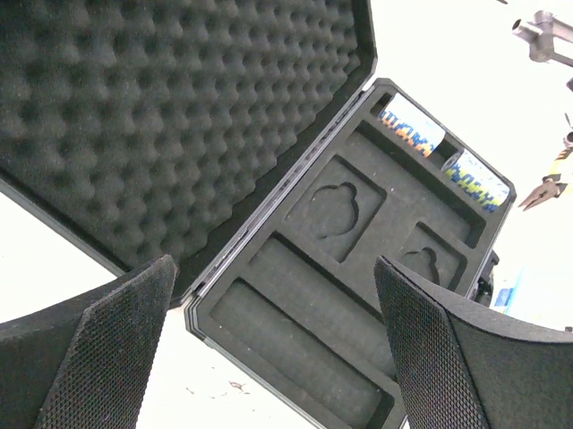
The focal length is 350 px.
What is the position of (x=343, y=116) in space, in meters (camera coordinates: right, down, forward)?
(0.055, -0.105, 0.359)

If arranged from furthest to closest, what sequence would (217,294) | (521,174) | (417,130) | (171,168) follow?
(521,174) > (417,130) > (217,294) > (171,168)

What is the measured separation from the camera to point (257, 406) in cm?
31.8

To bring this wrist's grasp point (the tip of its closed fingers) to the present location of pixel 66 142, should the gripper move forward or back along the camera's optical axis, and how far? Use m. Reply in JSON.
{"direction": "forward", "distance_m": 0.046}

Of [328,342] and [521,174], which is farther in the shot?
[521,174]

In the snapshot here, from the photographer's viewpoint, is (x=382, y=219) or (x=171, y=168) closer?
(x=171, y=168)

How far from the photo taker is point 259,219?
31.4cm

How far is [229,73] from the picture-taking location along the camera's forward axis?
0.28m

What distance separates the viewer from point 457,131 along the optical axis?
466 millimetres

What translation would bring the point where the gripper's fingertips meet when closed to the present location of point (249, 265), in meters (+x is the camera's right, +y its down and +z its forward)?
(-0.028, 0.022, 0.156)

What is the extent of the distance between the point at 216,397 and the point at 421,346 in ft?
0.88

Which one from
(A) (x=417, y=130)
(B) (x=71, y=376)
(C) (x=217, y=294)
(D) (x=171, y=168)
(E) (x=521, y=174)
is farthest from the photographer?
(E) (x=521, y=174)

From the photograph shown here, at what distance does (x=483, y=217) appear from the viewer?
14.69 inches

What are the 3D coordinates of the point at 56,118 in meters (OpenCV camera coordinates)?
(-0.125, -0.054, 0.187)

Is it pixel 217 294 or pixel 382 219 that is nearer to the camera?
pixel 217 294

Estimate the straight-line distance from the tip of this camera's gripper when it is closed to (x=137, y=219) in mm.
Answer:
142

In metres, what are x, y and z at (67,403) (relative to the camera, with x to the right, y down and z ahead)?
(-0.050, 0.042, 0.078)

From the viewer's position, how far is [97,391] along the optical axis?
89 mm

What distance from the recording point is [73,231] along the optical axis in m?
0.20

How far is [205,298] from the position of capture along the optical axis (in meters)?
0.29

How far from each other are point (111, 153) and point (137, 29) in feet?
0.25

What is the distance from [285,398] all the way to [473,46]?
543 millimetres

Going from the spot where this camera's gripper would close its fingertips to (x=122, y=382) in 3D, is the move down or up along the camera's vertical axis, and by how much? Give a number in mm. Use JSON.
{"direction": "down", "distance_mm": 30}

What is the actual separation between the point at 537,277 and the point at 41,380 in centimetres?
51.9

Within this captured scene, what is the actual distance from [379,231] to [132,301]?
0.26 meters

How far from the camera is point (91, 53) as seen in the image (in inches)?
7.52

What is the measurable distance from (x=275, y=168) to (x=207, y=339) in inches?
6.33
